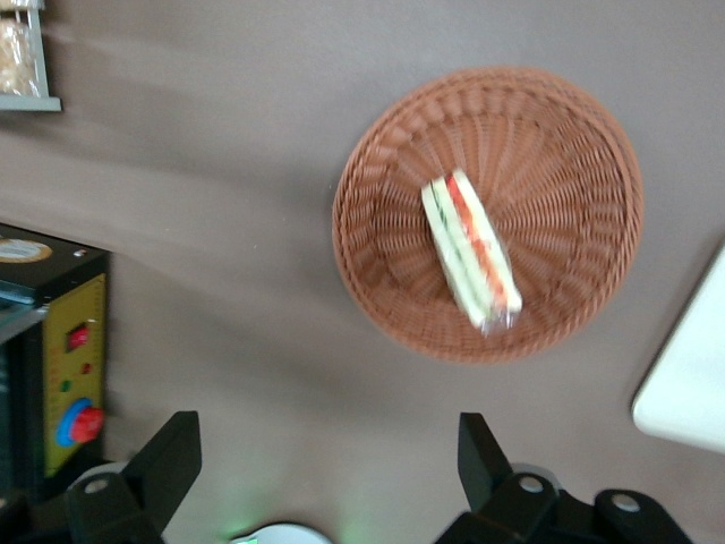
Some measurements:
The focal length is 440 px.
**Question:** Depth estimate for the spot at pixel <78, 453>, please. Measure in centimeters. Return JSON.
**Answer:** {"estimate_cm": 56.0}

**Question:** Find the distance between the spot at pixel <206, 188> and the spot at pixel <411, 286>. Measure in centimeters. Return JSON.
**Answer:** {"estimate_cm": 25.2}

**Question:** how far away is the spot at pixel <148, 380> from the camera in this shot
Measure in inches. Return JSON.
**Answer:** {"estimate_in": 22.9}

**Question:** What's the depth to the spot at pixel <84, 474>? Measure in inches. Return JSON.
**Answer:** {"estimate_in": 23.2}

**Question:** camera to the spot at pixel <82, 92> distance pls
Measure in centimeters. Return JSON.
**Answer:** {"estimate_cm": 45.6}

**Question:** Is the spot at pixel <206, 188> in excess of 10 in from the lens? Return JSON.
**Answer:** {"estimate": true}

